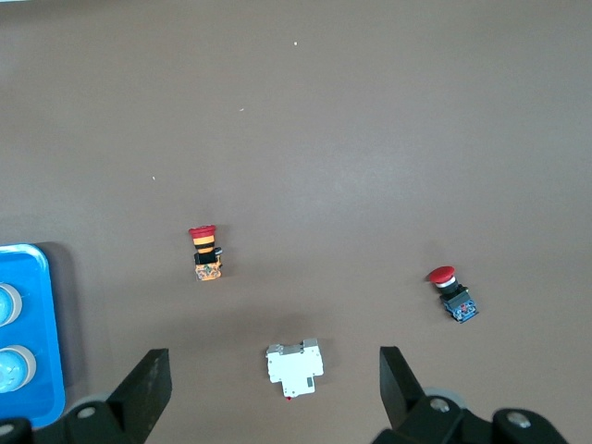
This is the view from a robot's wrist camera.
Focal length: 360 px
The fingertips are 38 cm off the tabletop.
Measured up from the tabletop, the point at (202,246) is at 3 cm.
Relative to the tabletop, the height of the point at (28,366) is 2 cm.
